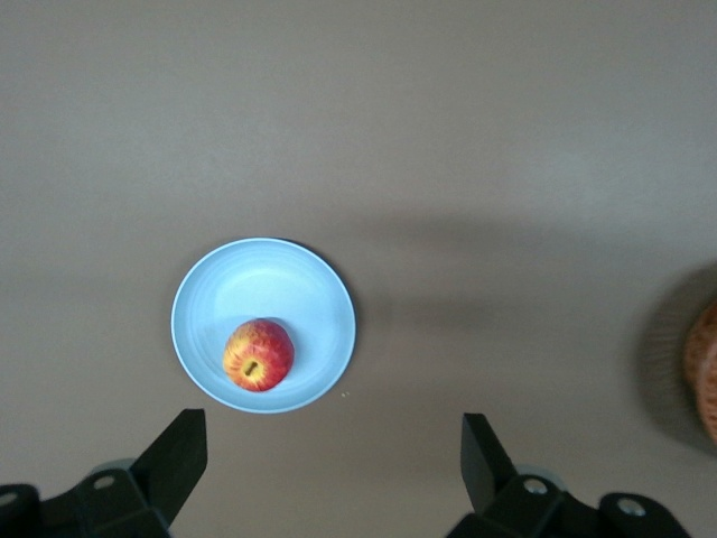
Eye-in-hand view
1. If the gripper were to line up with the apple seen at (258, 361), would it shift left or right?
left
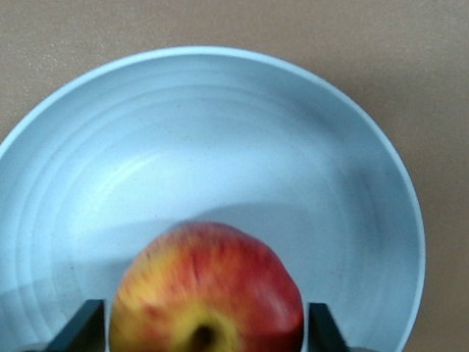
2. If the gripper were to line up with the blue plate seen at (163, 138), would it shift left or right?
left
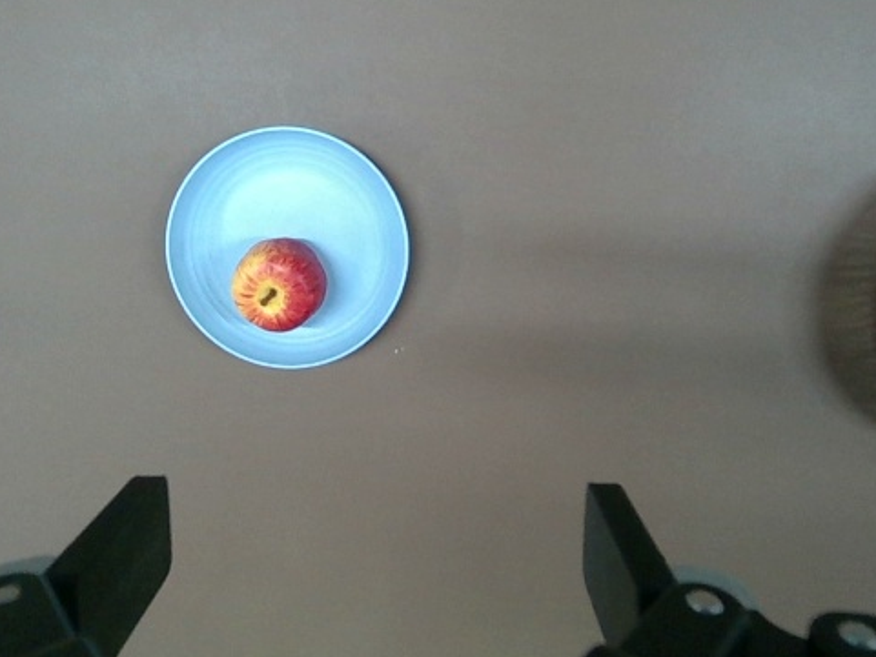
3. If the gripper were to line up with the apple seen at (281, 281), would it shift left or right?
left
